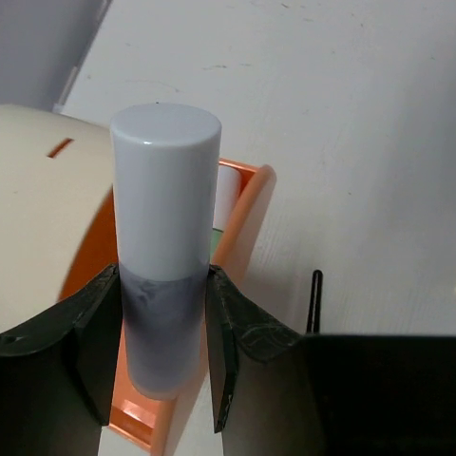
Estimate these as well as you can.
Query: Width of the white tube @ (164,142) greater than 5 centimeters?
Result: No.
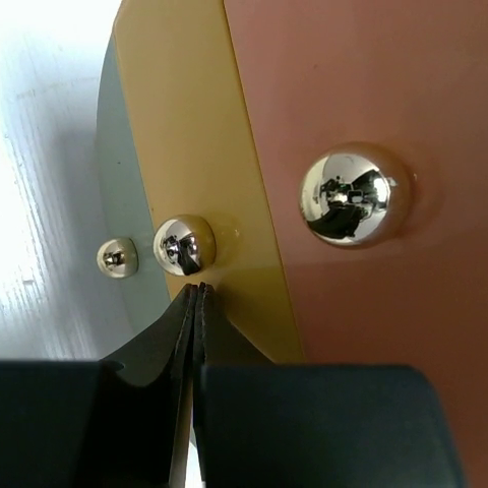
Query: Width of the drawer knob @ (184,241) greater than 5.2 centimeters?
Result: No.
